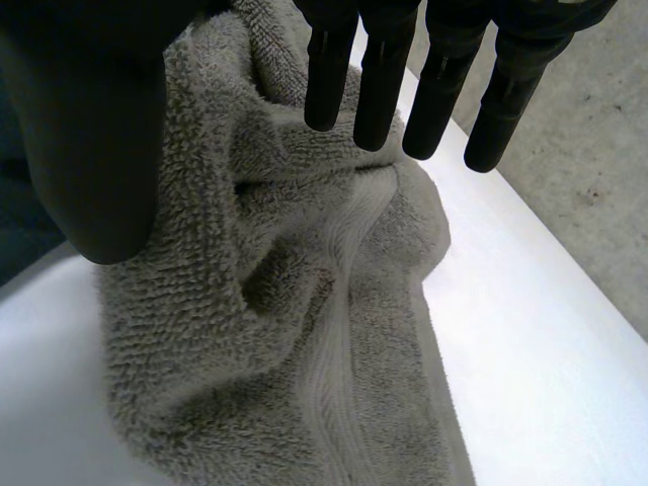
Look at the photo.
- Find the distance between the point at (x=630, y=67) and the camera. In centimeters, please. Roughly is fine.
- 52 centimeters
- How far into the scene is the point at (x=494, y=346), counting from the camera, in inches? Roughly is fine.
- 17 inches
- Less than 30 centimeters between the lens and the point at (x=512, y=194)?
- Nope
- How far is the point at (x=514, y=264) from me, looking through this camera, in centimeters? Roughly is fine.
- 51 centimeters
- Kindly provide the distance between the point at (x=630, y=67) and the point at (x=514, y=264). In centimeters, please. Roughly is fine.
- 30 centimeters
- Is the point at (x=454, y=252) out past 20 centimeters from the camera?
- Yep
